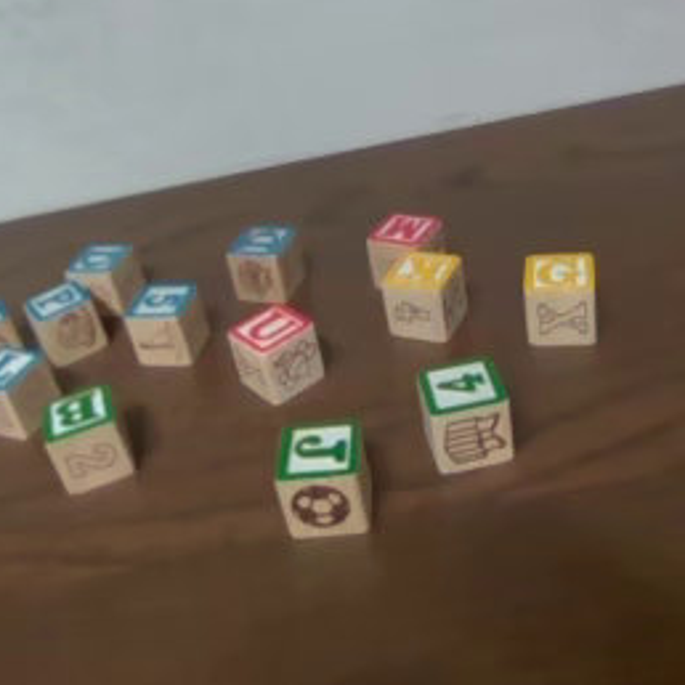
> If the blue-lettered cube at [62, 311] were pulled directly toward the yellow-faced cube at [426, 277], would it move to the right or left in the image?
Right
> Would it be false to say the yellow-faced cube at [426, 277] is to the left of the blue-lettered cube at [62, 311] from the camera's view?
Yes
